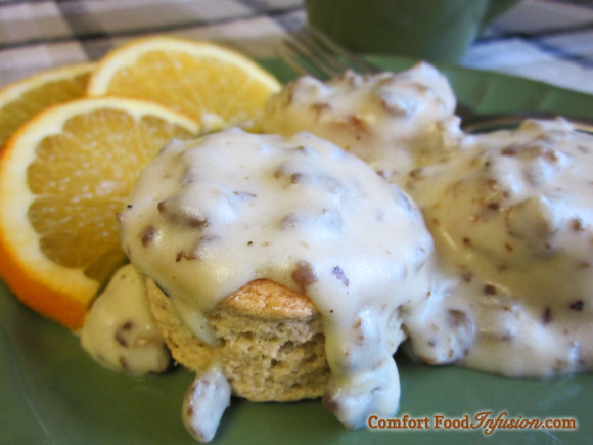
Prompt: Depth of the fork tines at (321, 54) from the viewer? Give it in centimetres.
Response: Roughly 30.8 centimetres.

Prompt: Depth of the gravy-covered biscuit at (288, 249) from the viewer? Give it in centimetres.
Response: Roughly 19.0 centimetres.

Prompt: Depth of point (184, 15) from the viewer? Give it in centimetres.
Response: Roughly 41.4 centimetres.

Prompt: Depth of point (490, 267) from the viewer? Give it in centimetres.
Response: Roughly 21.2 centimetres.

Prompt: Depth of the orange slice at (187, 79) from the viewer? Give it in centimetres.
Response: Roughly 28.4 centimetres.

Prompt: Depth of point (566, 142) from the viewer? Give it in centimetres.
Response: Roughly 22.1 centimetres.

